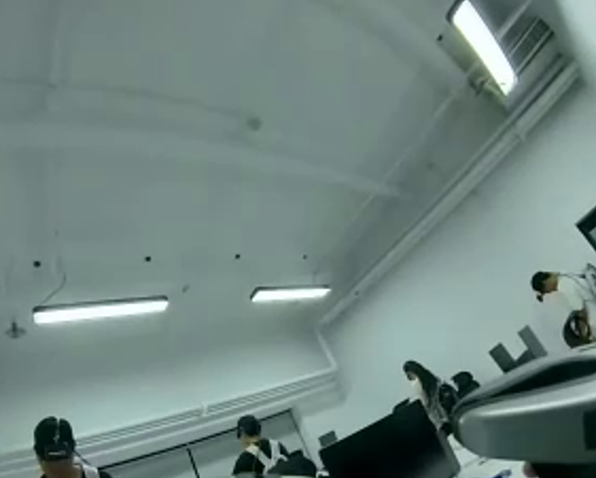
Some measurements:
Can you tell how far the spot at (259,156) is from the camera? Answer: ~9 ft.
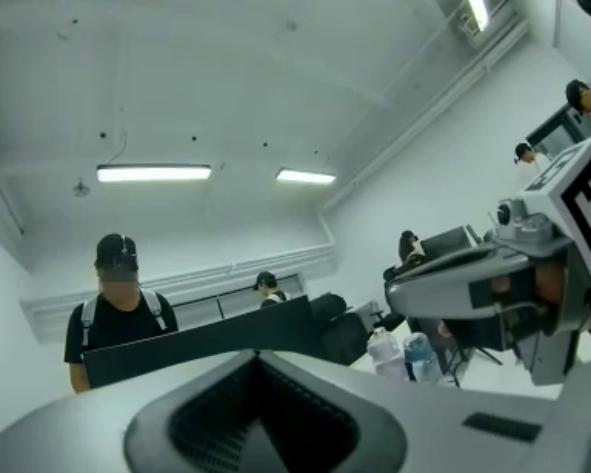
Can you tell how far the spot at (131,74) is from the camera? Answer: ~5 ft.
